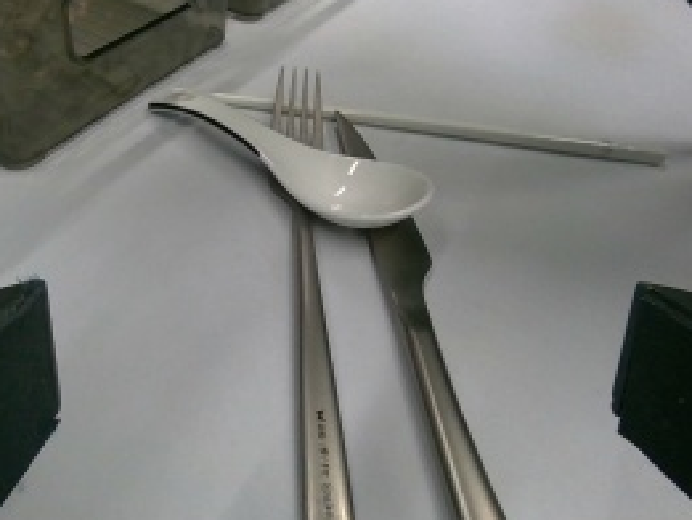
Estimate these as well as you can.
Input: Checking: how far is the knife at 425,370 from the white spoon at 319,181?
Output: Roughly 8.6 cm
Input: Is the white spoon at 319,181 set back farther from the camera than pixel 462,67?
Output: No
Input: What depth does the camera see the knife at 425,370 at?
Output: Roughly 18.0 cm
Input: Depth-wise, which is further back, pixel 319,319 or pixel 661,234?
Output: Pixel 661,234
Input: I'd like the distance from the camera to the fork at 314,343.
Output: Roughly 18.2 cm
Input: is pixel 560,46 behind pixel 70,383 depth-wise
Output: Yes
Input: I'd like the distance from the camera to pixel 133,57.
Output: Roughly 24.3 cm
